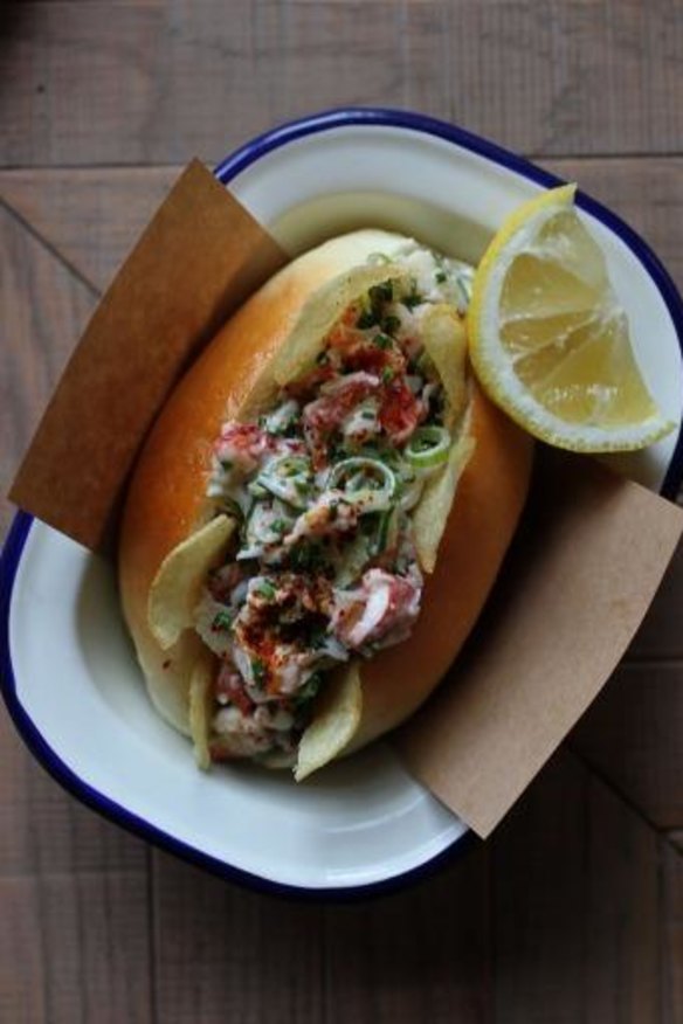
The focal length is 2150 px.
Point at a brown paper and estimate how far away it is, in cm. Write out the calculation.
Location: (139, 353)
Opposite edges: (45, 518), (230, 195)
Span in the image = sqrt((230 - 45)^2 + (518 - 195)^2) = 372 px
True span ≈ 9.3 cm
Depth = focal length * true span / span in the image = 2150 * 9.3 / 372 = 53.8 cm
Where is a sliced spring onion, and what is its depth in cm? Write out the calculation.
Location: (364, 483)
Opposite edges: (331, 469), (393, 496)
Span in the image = sqrt((393 - 331)^2 + (496 - 469)^2) = 68 px
True span ≈ 1.6 cm
Depth = focal length * true span / span in the image = 2150 * 1.6 / 68 = 50.6 cm
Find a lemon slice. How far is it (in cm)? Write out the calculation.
Location: (559, 334)
Opposite edges: (515, 210), (601, 449)
Span in the image = sqrt((601 - 515)^2 + (449 - 210)^2) = 254 px
True span ≈ 6.2 cm
Depth = focal length * true span / span in the image = 2150 * 6.2 / 254 = 52.5 cm
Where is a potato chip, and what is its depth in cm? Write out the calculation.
Location: (440, 499)
Opposite edges: (420, 564), (469, 416)
Span in the image = sqrt((469 - 420)^2 + (564 - 416)^2) = 156 px
True span ≈ 3.7 cm
Depth = focal length * true span / span in the image = 2150 * 3.7 / 156 = 51.0 cm
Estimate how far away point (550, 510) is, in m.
0.561
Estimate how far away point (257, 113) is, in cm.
59.3
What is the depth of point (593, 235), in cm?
53.9
